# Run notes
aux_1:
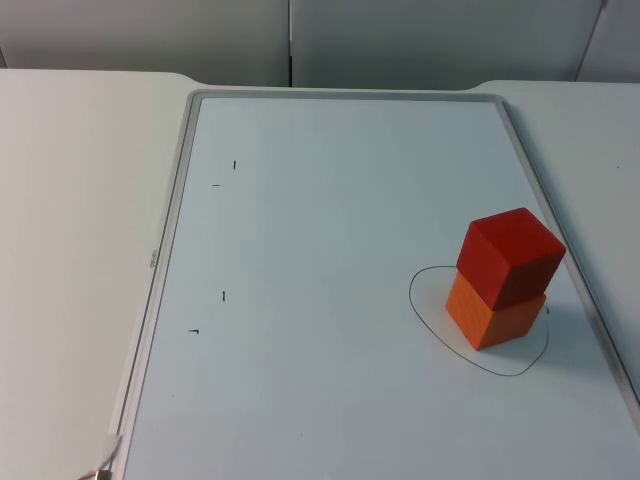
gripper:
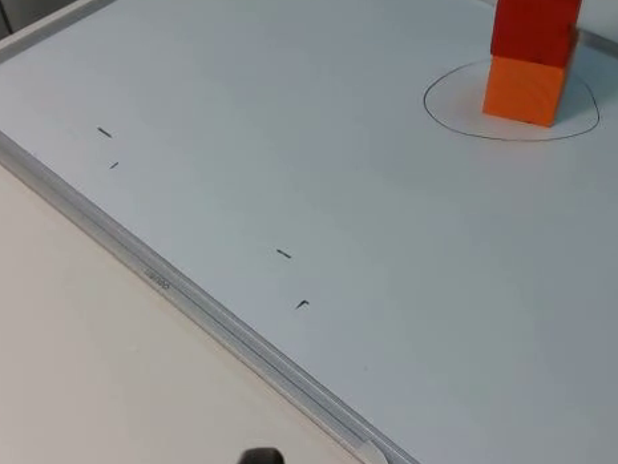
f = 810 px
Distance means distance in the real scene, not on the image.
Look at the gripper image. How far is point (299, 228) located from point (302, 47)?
19.8 cm.
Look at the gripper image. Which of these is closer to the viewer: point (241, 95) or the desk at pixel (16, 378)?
The desk at pixel (16, 378).
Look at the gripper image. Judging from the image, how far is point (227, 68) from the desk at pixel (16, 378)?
29.7 cm.
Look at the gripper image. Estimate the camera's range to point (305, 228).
53.0 cm.
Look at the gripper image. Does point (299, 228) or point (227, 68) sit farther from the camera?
Point (227, 68).
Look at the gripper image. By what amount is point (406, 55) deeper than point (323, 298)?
15.6 cm.
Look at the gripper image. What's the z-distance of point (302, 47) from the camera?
66.5 cm.
